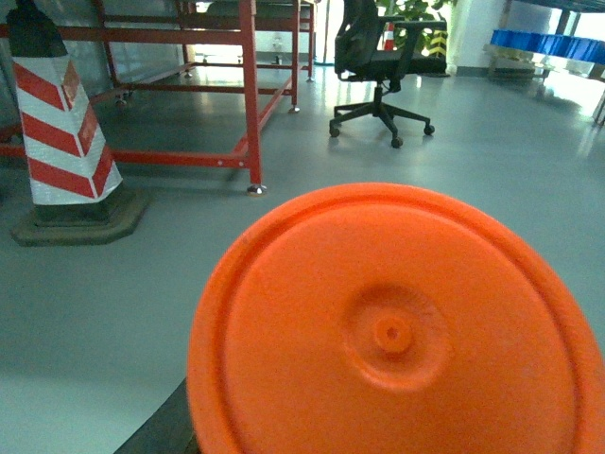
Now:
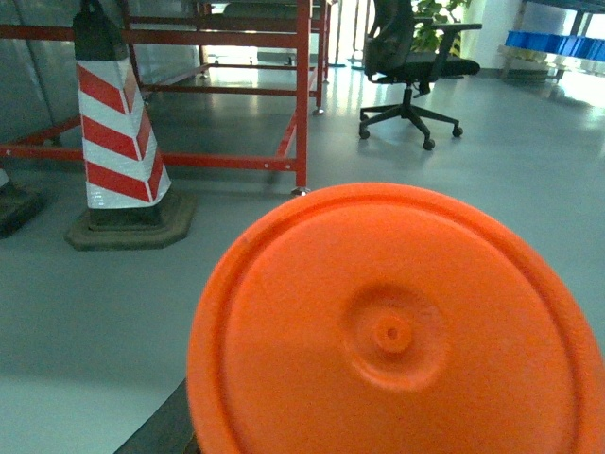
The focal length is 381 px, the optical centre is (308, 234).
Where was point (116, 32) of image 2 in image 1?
[53, 29]
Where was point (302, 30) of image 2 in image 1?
[246, 28]
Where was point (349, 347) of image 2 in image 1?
moved
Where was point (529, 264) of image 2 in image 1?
on the gripper
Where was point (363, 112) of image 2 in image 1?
[337, 110]
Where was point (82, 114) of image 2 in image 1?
[22, 111]
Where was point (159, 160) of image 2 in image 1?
[107, 157]
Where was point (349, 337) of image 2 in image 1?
moved
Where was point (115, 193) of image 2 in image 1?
[59, 189]
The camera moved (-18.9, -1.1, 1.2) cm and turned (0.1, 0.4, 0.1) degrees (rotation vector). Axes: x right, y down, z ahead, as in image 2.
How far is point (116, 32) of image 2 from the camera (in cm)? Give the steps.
In image 1: (53, 29)
Lens distortion: small
Corrected for the turn = (53, 29) rotated by (-0.1, -0.4, -0.1) degrees = (49, 29)
Parallax in x = 49 - 116 = -67 px
Pixels from centre = 49 - 308 = -259 px
Depth = (focal length * move right - pixels from centre * move ahead) / parallax = (381 * (-18.9) - (-259) * 1.2) / (-67) = (-7200.9 - (-310.8)) / (-67) = -6890.1 / (-67) = 102.8 cm
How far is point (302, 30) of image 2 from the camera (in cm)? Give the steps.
In image 1: (246, 28)
Lens distortion: small
Corrected for the turn = (246, 28) rotated by (-0.1, -0.4, -0.1) degrees = (243, 29)
Parallax in x = 243 - 302 = -59 px
Pixels from centre = 243 - 308 = -65 px
Depth = (focal length * move right - pixels from centre * move ahead) / parallax = (381 * (-18.9) - (-65) * 1.2) / (-59) = (-7200.9 - (-78)) / (-59) = -7122.9 / (-59) = 120.7 cm
